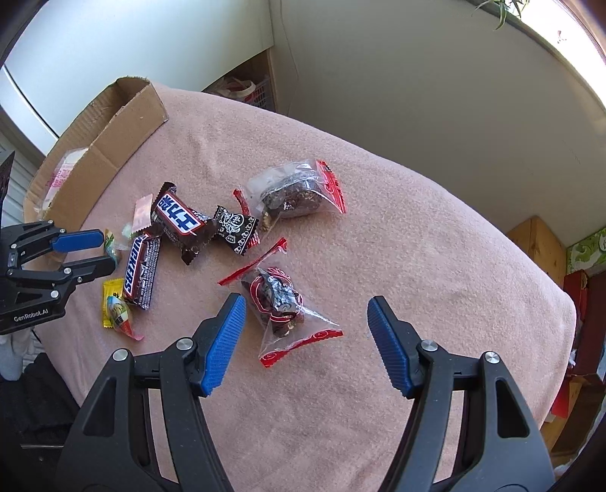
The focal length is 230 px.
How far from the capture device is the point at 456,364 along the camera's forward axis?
65 mm

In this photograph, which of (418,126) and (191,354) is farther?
(418,126)

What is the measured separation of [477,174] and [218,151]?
2.330 feet

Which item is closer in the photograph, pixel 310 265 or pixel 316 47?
pixel 310 265

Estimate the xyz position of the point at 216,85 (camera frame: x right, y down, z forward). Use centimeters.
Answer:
(-30.1, -52.8, 62.5)

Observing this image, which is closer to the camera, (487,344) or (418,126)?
(487,344)

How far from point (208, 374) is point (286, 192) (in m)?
0.129

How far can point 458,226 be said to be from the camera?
0.177 metres

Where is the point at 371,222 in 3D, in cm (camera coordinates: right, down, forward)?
(5.4, -1.5, 18.4)

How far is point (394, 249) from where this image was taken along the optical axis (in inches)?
6.88

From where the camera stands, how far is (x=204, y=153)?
215mm

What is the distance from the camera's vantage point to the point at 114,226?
19.3 cm

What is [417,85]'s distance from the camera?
17.56 inches

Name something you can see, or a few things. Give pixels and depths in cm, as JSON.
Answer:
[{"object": "black patterned candy", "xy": [237, 229], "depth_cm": 16.9}]

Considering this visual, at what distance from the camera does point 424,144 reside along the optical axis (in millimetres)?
595

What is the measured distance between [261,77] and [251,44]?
6.70 inches

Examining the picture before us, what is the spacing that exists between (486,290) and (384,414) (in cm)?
13.4

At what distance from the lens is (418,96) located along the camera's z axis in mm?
474
